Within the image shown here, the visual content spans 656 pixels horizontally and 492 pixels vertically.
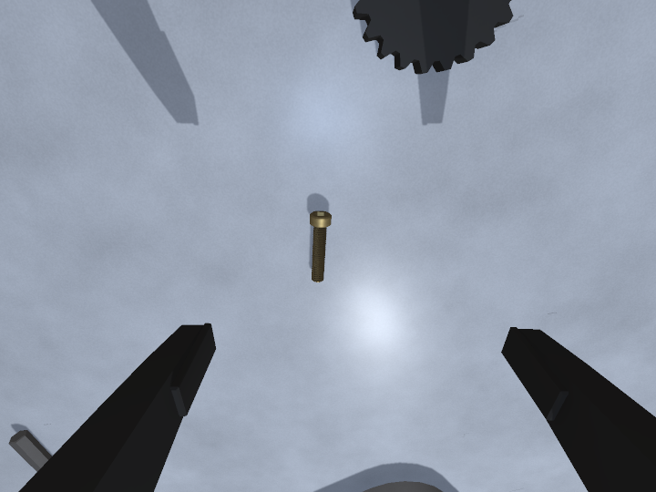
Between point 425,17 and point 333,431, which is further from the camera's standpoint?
point 333,431

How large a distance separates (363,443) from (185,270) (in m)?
0.166

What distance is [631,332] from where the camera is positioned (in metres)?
0.168

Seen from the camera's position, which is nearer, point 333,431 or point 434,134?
point 434,134

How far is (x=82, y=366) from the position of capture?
17.3cm

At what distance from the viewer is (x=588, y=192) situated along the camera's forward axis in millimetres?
133

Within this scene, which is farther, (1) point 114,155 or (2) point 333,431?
(2) point 333,431

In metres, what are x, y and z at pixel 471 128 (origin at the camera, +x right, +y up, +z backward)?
(0.056, 0.046, -0.120)

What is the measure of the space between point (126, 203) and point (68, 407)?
0.149 metres

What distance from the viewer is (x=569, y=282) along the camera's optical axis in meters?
0.153

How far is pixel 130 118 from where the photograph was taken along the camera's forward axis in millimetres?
117

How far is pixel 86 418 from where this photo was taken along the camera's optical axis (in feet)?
0.631

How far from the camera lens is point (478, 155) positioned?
125mm

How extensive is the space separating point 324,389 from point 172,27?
18.7cm

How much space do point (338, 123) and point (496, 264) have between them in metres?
0.100

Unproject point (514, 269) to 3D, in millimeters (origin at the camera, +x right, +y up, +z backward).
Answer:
(91, -11, -149)

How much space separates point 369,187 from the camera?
13.0 centimetres
